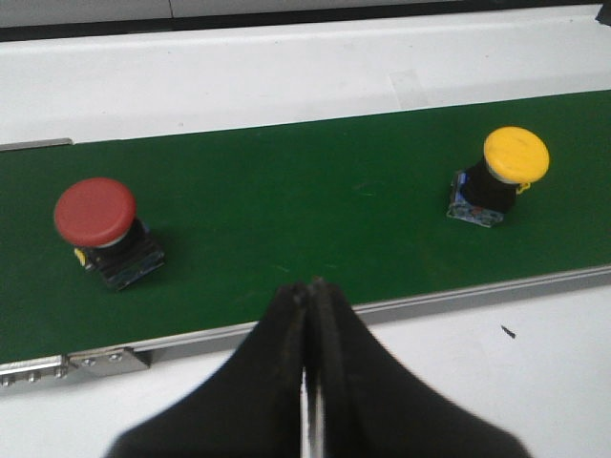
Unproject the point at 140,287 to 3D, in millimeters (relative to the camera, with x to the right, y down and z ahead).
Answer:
(-102, 49, 291)

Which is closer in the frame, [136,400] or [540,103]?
[136,400]

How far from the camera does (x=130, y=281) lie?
0.29 meters

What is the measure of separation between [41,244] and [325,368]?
275 mm

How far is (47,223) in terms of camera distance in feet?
1.00

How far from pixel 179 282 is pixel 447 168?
0.679 feet

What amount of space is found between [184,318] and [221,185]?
94mm

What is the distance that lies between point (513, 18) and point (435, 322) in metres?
0.36

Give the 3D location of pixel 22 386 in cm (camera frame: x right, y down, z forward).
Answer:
(-19.4, 12.3, 32.3)

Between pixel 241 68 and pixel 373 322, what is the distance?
0.897 ft

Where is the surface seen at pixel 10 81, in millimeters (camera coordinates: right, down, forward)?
(-270, -116, 432)

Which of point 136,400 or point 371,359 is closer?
point 371,359

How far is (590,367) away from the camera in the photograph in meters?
0.36

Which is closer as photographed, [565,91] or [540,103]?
[540,103]

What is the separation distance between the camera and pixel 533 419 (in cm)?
34.1

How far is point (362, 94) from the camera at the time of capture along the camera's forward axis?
0.46 m

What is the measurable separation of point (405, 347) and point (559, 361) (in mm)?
119

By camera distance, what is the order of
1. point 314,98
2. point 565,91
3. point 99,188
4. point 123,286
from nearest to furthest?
1. point 99,188
2. point 123,286
3. point 314,98
4. point 565,91

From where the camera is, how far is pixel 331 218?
0.32 metres

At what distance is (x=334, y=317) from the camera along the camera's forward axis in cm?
9.7

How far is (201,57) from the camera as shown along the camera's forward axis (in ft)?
1.52

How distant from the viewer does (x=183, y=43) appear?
471 millimetres

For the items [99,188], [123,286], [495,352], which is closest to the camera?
[99,188]
